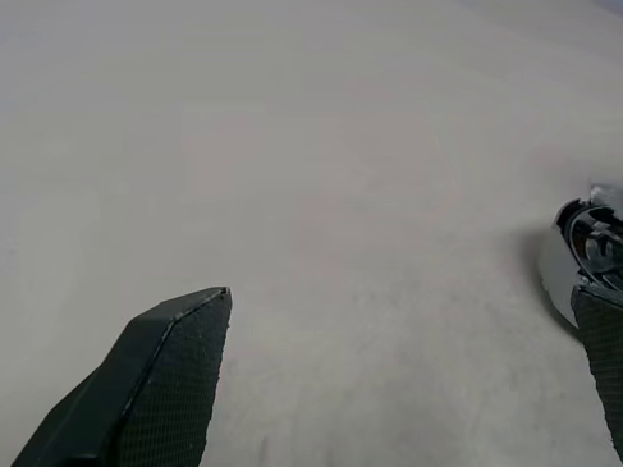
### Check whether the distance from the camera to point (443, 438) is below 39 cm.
yes

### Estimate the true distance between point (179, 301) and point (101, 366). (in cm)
approx. 2.3 cm

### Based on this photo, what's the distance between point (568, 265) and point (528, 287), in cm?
approx. 3.1 cm

